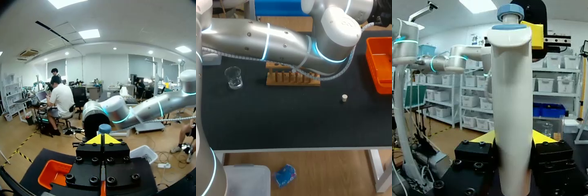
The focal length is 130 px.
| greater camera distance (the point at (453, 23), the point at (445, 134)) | point at (453, 23) |
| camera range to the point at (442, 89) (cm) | 345 |
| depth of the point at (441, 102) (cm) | 304 |
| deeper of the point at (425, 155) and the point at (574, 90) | point at (574, 90) |
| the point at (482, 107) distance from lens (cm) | 260 |
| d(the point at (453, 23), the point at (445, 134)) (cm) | 283 |
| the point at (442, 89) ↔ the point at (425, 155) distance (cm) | 258 |
